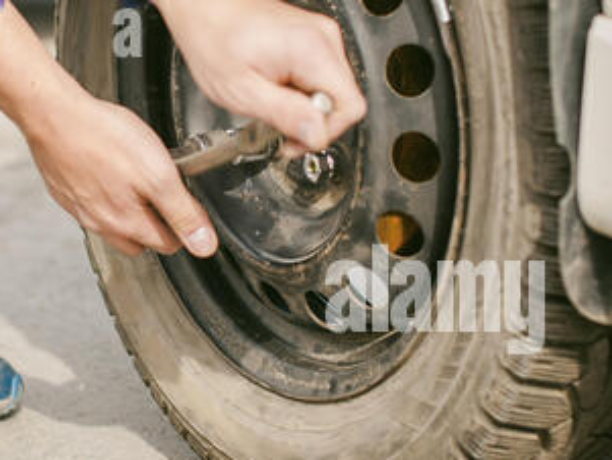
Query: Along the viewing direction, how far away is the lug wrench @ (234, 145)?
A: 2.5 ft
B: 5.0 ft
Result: B
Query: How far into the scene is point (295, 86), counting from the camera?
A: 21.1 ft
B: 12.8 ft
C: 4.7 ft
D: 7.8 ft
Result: C
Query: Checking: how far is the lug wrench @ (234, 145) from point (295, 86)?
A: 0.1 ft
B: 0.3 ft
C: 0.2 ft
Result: B
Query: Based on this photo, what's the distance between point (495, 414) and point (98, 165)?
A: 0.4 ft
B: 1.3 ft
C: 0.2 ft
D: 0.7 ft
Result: B
